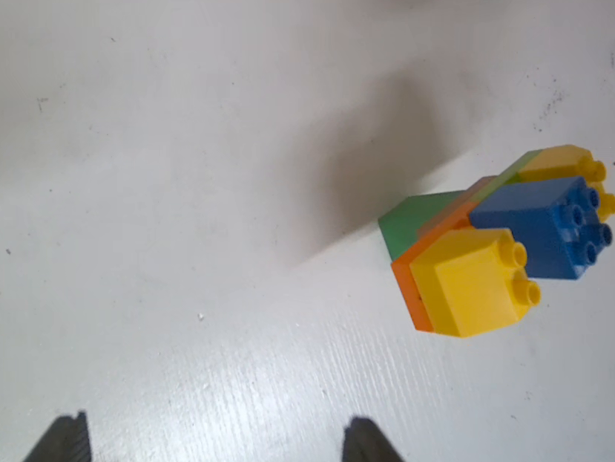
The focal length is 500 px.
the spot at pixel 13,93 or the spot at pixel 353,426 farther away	The spot at pixel 13,93
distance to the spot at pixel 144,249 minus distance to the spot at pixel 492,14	-0.165 meters
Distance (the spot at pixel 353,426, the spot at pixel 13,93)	0.165 meters
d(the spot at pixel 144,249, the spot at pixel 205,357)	0.055 meters
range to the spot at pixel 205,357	0.229 meters
